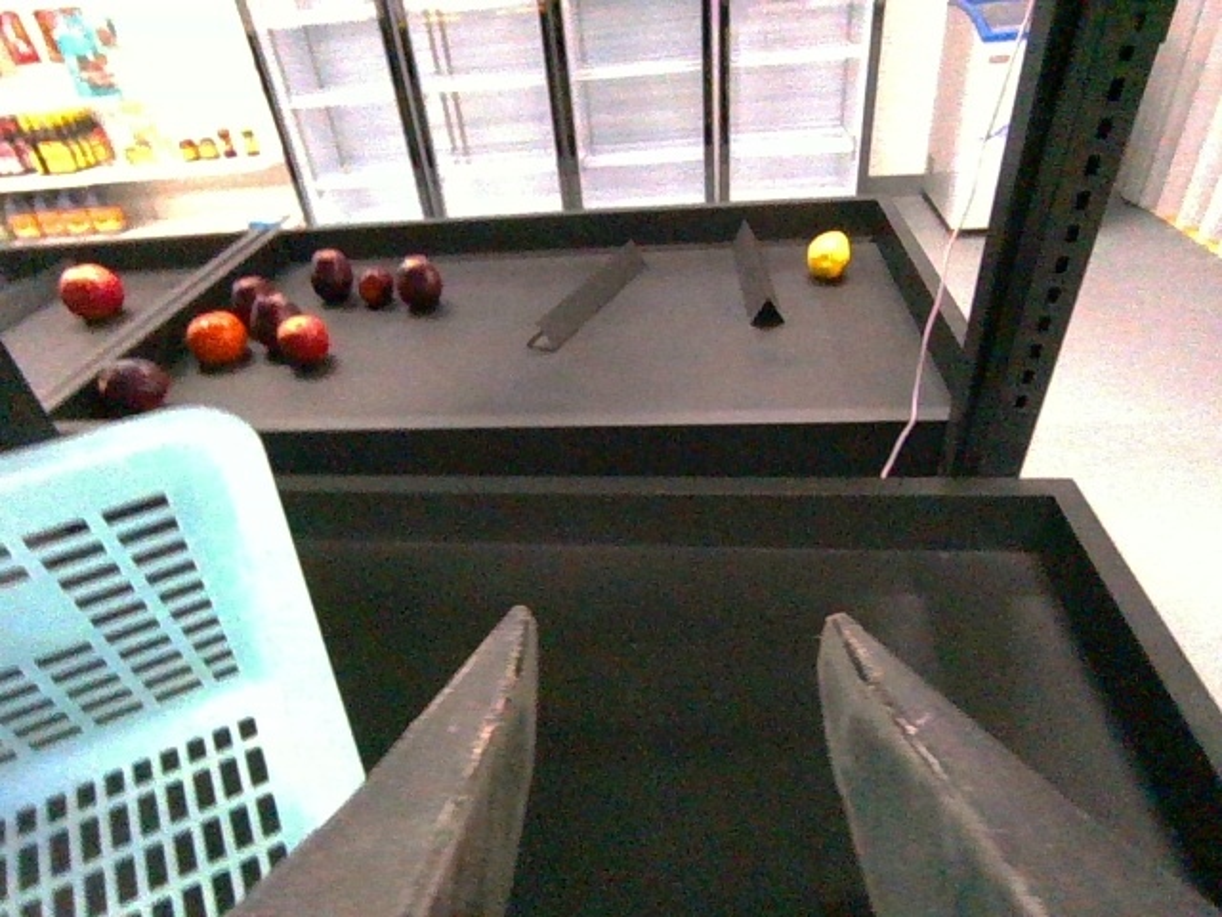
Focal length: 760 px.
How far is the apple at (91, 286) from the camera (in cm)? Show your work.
Actual size ≈ 9.9 cm
Edges: (91, 264), (91, 319)
Size in pixels = 319 − 264 = 55 px
Distance from the camera = focal length × actual size ÷ size in pixels = 760 × 9.9 ÷ 55 = 136.8 cm
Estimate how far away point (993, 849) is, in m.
0.062
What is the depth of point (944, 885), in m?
0.069
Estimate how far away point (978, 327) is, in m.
0.678
